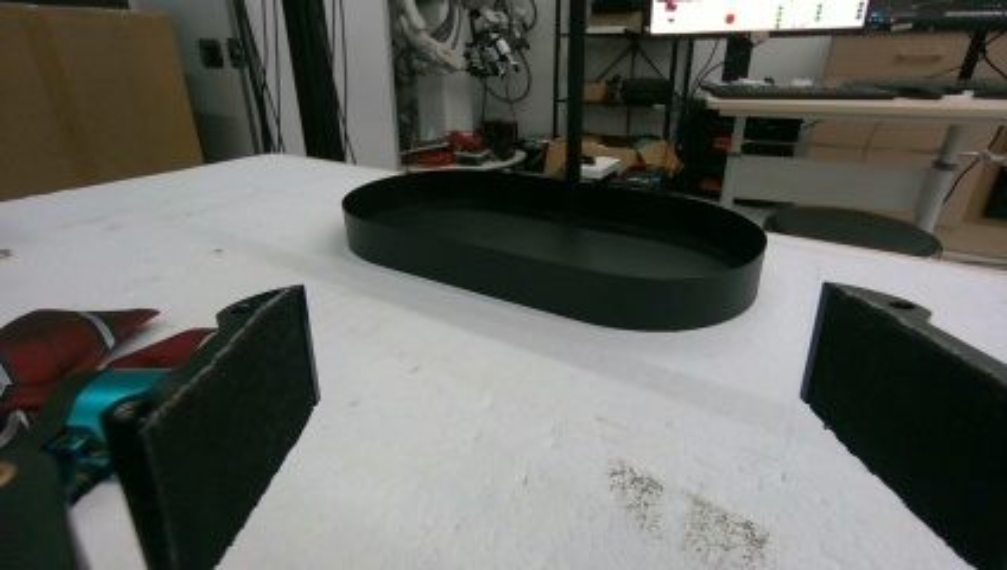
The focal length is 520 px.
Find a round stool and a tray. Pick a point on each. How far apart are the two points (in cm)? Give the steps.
Round stool: pixel (830, 224), depth ≈ 109.8 cm
Tray: pixel (630, 260), depth ≈ 35.0 cm
Gap in the image plane ≈ 62.3 cm
Depth gap = 109.8 − 35.0 = 74.8 cm
Total distance = √(gap in the image plane² + depth gap²) = √(62.3² + 74.8²) = 97.3 cm
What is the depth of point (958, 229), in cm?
205.0
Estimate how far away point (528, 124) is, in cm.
363.3
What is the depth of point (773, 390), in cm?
21.6
